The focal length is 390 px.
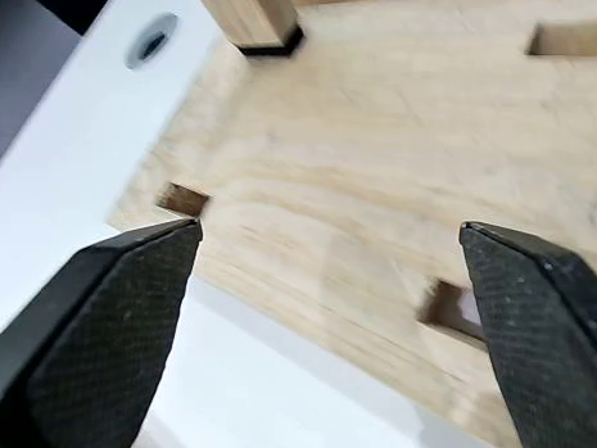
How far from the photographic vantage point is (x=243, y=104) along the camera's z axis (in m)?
0.200

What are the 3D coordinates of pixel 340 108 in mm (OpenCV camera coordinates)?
(18, -50, 164)

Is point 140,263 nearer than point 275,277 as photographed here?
Yes

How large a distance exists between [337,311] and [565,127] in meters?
0.093

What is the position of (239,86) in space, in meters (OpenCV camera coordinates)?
(-0.031, -0.073, 0.208)

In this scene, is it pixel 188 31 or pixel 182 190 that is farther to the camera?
pixel 188 31

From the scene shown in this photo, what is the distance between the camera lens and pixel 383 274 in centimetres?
12.4

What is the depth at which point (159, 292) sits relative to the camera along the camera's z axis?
84 millimetres

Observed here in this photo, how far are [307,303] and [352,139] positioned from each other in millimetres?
66

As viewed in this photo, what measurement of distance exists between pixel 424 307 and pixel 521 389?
4.7 centimetres

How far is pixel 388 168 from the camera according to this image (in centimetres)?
13.8

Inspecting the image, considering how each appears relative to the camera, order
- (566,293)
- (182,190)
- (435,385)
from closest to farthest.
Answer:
(566,293), (435,385), (182,190)

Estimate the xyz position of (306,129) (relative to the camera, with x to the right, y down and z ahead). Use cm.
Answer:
(0.3, -4.2, 17.0)

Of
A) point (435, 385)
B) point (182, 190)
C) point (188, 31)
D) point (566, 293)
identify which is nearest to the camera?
point (566, 293)

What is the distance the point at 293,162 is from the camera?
0.164 meters

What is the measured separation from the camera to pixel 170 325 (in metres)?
0.090

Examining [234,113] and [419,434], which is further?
[234,113]

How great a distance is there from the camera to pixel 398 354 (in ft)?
0.377

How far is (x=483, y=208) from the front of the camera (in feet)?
0.378

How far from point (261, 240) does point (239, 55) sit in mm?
121

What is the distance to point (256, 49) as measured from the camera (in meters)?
0.208
